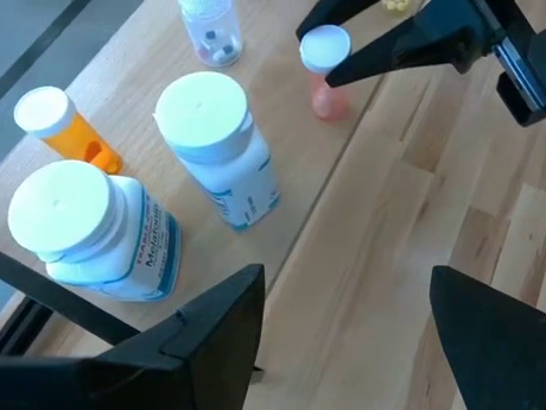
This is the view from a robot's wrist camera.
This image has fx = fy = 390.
Operator: If the length of the white cap at pixel (x=324, y=45) is found by multiplying the length of the white bottle at pixel (x=87, y=219) by some factor, would a factor bigger than 1 be wrong? Format: JSON
Robot: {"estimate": "yes"}
Operator: Suppose the image is mirrored top-to-bottom; is the orange bottle at pixel (x=48, y=117) then positioned lower in it than the white cap at pixel (x=324, y=45)? Format: JSON
Robot: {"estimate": "no"}
Operator: Which side edge, left or right, could the white bottle at pixel (x=87, y=219) reach with the shorter sideways trip? Format: JSON
Robot: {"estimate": "left"}
Operator: Picture this frame reflected across its horizontal center line. On which side of the white cap at pixel (x=324, y=45), left or right, does the white bottle at pixel (x=87, y=219) land? Format: JSON
Robot: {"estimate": "left"}
Operator: If the orange bottle at pixel (x=48, y=117) were pushed directly away from the centre of the photo, which way would it move in the image, right or left? Format: JSON
Robot: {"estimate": "left"}
